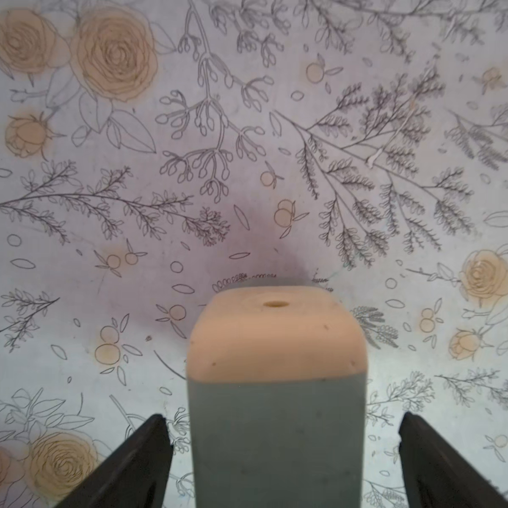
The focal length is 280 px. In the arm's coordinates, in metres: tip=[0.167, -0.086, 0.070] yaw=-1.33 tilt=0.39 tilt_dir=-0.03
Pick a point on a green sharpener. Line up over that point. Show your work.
Green sharpener: at (276, 396)
Spot straight below the gripper: (288, 423)
Error right in the picture ≈ -0.005 m
Error up in the picture ≈ 0.019 m
Picture right, in the arm's axes = (cos(yaw), sin(yaw)) = (cos(-1.33), sin(-1.33)) = (0.238, -0.971)
Picture up, in the arm's axes = (-sin(yaw), cos(yaw)) = (0.971, 0.238)
Move = error right · picture right + error up · picture up = -0.005 · (0.238, -0.971) + 0.019 · (0.971, 0.238) = (0.017, 0.009) m
Goal = tip + move = (0.167, -0.086) + (0.017, 0.009) = (0.184, -0.077) m
Distance to move = √(0.017² + 0.009²) = 0.019 m
Already lined up (within 0.02 m)? 0.019 < 0.02, so yes
